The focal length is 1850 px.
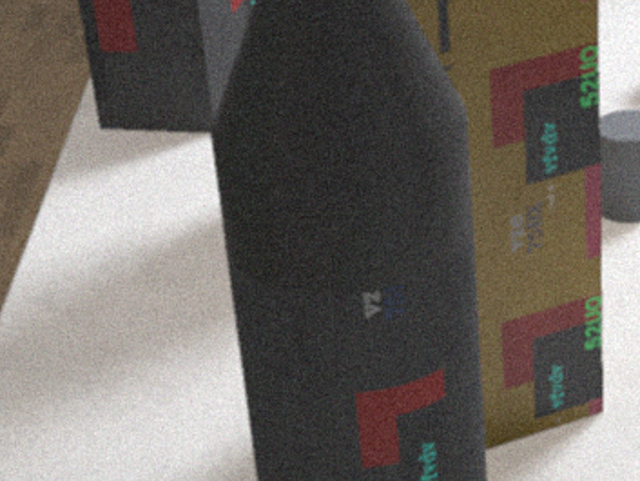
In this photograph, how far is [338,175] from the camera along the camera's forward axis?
511 mm

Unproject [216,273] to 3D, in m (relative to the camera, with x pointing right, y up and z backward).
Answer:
(-0.047, -0.015, -0.837)

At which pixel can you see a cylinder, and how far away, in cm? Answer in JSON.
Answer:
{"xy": [631, 166], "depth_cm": 82.7}

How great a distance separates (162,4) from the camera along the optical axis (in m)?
0.924

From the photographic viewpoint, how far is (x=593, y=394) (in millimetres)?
713

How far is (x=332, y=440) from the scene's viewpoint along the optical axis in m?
0.558

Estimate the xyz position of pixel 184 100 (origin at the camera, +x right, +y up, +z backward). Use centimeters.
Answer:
(-7.0, 7.2, -95.0)

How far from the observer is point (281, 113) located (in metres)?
0.513

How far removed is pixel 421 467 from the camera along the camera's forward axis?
22.30 inches

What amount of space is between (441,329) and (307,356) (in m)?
0.041

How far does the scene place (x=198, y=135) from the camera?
0.957 meters

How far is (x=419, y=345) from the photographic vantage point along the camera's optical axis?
0.545 meters

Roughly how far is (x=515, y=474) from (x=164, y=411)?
149 millimetres
